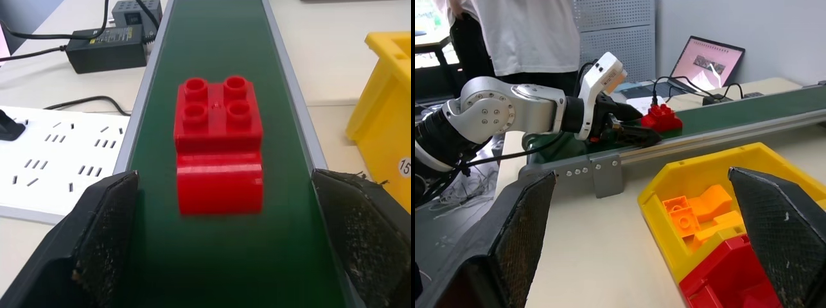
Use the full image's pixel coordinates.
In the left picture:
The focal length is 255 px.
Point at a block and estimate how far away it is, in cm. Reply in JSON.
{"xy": [218, 151], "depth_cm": 9.7}
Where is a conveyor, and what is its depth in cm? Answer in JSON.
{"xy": [212, 58], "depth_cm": 17.6}
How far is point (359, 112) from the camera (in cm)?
19.2
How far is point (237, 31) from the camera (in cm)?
20.0
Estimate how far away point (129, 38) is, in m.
0.31
